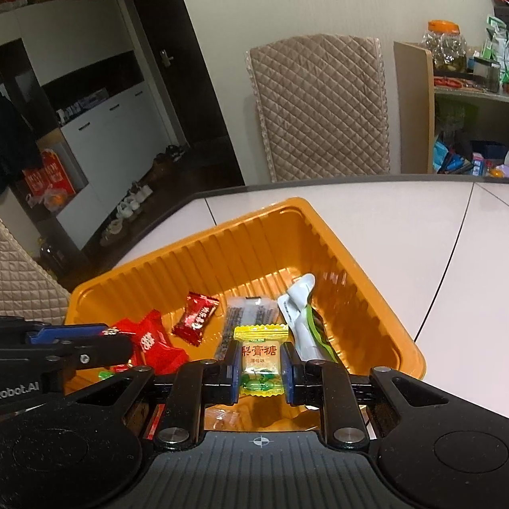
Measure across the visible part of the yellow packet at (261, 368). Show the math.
Real size ≈ 3.3 cm
Opposite edges: (260, 325), (263, 396)
Apparent size = √((263 - 260)² + (396 - 325)²) = 71 px
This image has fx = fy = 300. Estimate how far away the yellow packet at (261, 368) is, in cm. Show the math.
Depth = focal length × real size / apparent size = 300 × 3.3 / 71 = 13.9 cm
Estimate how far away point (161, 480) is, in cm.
4.3
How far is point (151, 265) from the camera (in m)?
0.287
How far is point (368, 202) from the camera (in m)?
0.371
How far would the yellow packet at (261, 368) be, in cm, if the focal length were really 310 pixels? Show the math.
Depth = focal length × real size / apparent size = 310 × 3.3 / 71 = 14.4 cm
